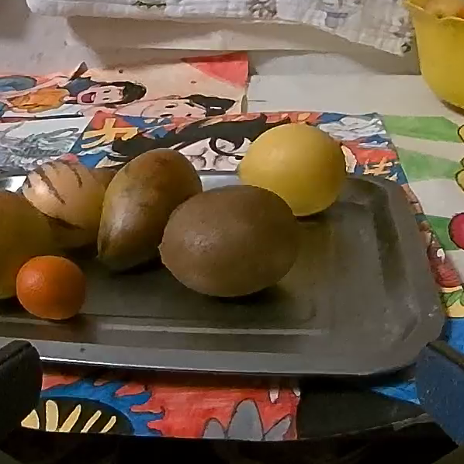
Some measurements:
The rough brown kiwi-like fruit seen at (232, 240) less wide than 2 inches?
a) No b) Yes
a) No

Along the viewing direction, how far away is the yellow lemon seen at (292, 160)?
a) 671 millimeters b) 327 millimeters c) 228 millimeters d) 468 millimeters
b) 327 millimeters

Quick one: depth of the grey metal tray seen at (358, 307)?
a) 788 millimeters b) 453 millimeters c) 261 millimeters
c) 261 millimeters

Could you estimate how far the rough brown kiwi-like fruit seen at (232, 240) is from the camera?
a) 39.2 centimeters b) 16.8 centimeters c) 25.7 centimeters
c) 25.7 centimeters

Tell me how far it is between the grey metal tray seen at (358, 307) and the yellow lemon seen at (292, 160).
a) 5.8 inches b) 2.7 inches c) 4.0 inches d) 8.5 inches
c) 4.0 inches

